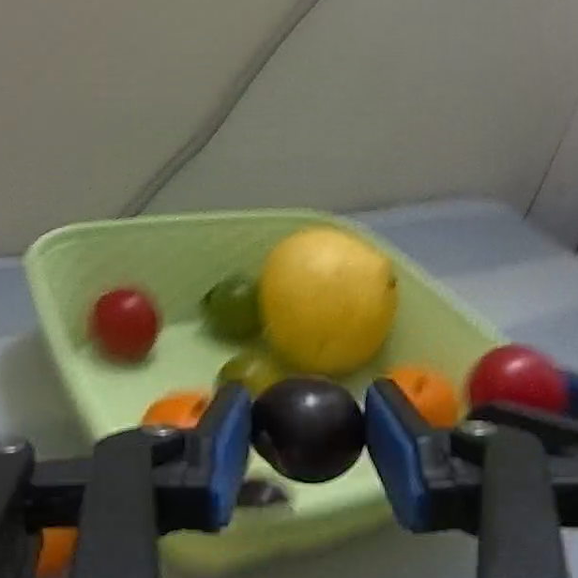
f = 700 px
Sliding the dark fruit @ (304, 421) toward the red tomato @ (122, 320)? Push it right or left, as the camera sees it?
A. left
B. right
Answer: A. left
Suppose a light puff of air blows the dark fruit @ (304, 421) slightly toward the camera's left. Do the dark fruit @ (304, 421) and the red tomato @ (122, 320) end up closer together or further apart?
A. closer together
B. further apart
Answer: A. closer together
